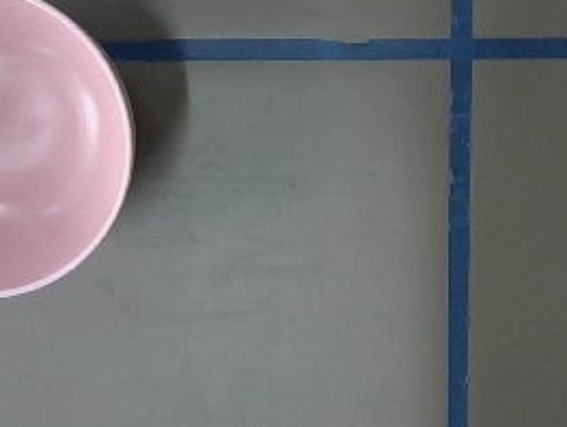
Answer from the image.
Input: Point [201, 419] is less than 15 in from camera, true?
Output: No
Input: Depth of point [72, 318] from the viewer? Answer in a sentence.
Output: It's about 19.8 in away.
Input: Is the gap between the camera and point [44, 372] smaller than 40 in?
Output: Yes
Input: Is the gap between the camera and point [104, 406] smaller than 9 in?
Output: No
